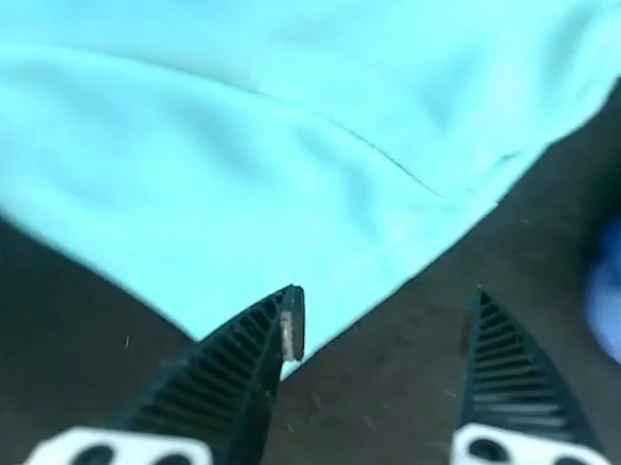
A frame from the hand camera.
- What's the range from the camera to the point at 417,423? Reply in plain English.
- It's 20.1 centimeters away.
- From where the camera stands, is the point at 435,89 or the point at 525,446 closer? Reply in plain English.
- The point at 525,446 sits closer.
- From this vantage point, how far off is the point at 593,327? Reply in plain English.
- Depth: 16.7 centimeters.
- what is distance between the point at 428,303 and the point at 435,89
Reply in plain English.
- The distance is about 7.6 centimeters.
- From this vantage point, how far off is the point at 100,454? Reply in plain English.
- About 7.6 centimeters from the camera.
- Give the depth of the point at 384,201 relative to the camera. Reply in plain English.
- Estimated at 15.9 centimeters.
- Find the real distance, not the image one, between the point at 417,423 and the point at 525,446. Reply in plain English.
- Approximately 13.2 centimeters.
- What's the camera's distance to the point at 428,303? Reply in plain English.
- It's roughly 17.6 centimeters from the lens.
